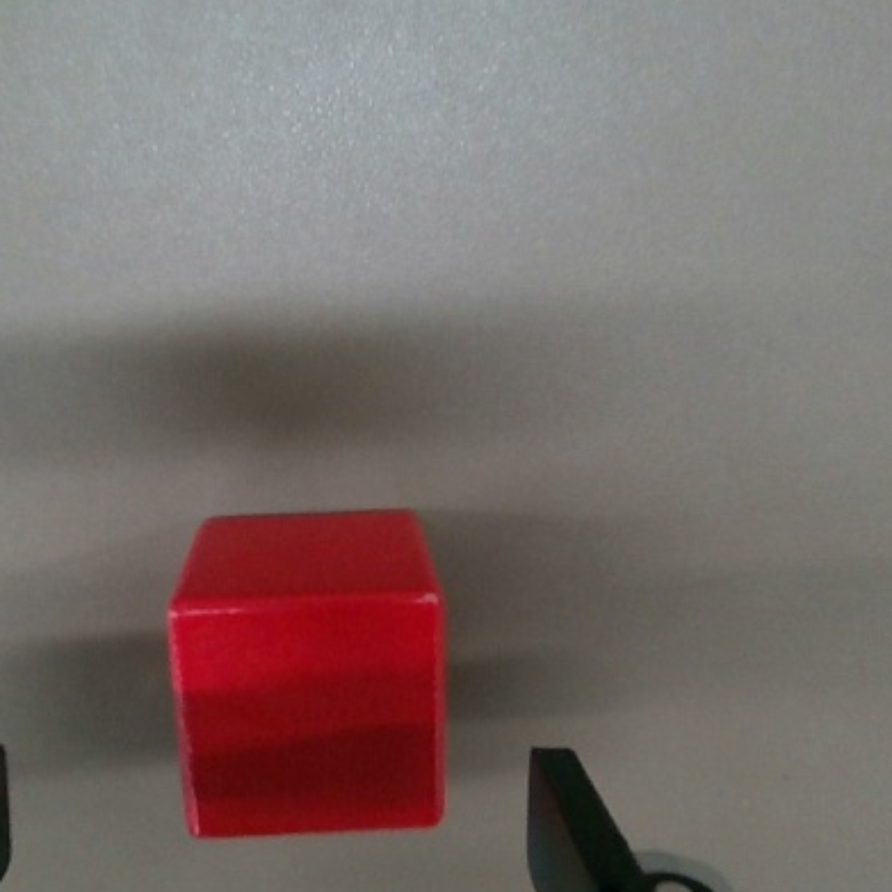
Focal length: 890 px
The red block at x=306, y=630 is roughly 0.048 m across.
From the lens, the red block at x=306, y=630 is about 0.157 m away.
